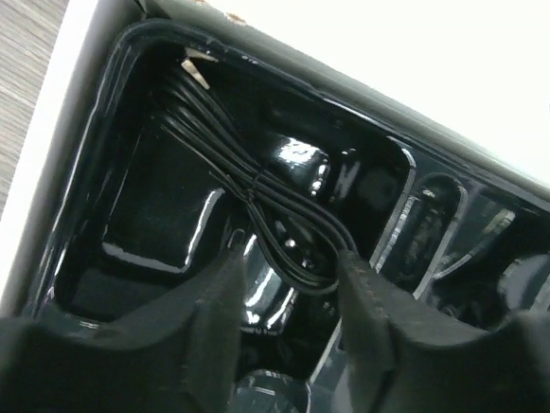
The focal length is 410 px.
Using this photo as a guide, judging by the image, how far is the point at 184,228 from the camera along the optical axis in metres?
0.167

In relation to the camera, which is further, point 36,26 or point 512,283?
point 512,283

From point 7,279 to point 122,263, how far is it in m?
0.044

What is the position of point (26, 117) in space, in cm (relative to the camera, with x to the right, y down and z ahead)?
(-9.7, -3.5, 16.4)

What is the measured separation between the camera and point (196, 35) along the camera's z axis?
11.9cm

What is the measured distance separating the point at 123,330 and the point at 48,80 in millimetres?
70

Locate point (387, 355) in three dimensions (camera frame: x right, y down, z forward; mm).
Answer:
(18, 24, 65)

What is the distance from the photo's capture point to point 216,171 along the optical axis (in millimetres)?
159

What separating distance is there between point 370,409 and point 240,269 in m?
0.063

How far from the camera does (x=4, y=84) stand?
0.160 metres

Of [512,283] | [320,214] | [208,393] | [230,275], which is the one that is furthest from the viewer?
[512,283]

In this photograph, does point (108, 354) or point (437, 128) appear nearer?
point (108, 354)

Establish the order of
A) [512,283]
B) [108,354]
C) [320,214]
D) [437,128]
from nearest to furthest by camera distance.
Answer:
[108,354] → [437,128] → [320,214] → [512,283]

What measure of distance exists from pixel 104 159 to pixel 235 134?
4.5 cm

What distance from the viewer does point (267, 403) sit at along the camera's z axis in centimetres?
16.9

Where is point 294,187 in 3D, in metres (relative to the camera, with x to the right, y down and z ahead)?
(0.008, -0.008, 0.159)

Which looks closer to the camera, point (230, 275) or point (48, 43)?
point (230, 275)

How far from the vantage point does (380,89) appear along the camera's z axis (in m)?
0.126

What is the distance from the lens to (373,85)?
12.6 cm

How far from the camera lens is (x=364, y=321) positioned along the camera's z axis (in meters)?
0.085

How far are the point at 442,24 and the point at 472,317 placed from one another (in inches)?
5.32

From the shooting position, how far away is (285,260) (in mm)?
165

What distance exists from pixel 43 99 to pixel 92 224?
4.8cm
